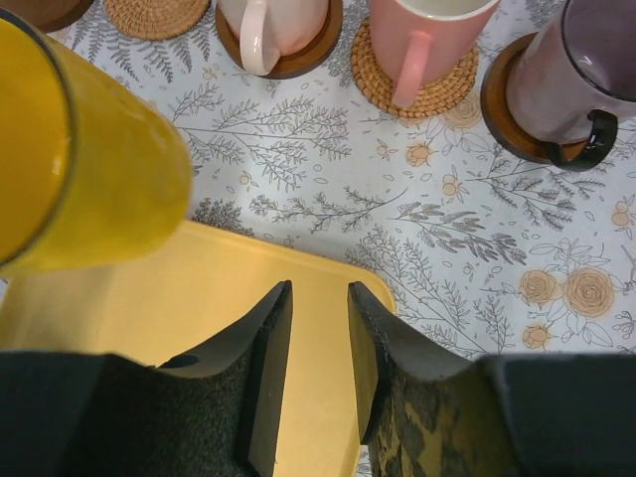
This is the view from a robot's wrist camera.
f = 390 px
claw tip to the grey-purple cup at pixel (596, 70) distance:
0.307 meters
